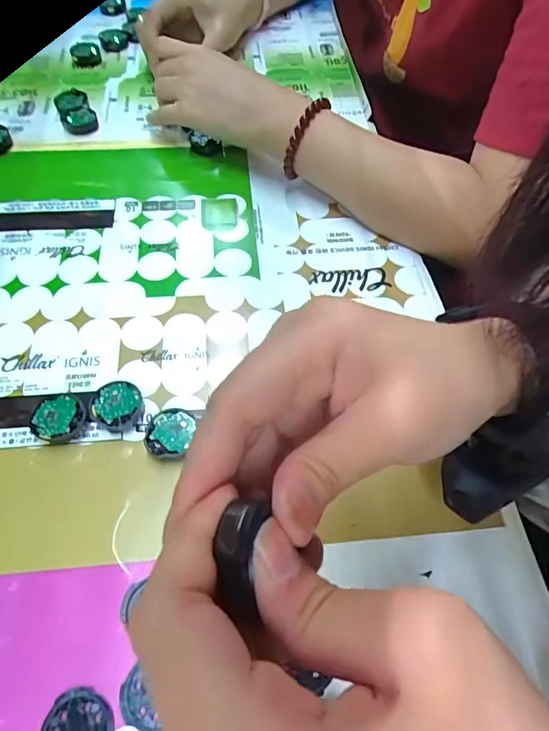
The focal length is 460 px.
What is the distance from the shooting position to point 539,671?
21.0 centimetres

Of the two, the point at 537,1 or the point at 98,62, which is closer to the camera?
the point at 537,1

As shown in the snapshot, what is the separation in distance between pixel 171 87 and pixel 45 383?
0.265 metres

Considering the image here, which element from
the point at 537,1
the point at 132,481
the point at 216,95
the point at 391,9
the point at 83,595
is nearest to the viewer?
the point at 83,595

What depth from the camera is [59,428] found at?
260mm

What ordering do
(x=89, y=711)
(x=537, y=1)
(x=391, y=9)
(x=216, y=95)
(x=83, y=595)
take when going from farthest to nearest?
(x=391, y=9), (x=216, y=95), (x=537, y=1), (x=83, y=595), (x=89, y=711)

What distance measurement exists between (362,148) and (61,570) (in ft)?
1.095

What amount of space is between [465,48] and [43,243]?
0.403 m

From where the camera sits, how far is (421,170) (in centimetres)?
33.1

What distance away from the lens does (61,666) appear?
0.686 ft

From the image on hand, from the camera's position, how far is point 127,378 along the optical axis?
29.0cm

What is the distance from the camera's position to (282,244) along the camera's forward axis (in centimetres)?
35.3

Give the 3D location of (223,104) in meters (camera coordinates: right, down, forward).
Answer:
(-0.040, -0.203, 0.357)

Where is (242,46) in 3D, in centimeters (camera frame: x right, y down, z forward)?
(-3.6, -36.2, 52.0)

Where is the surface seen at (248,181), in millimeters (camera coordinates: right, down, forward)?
(-22, -156, 389)

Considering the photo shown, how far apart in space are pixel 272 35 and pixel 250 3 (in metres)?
0.042

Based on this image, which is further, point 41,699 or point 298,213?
point 298,213

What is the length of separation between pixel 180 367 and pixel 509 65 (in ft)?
0.969

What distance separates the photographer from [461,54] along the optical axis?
1.376 ft

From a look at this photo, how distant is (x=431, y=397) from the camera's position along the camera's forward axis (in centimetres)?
12.9

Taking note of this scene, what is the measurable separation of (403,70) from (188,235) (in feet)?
0.923

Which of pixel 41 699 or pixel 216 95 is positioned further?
pixel 216 95

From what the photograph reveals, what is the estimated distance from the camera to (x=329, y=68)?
19.90 inches
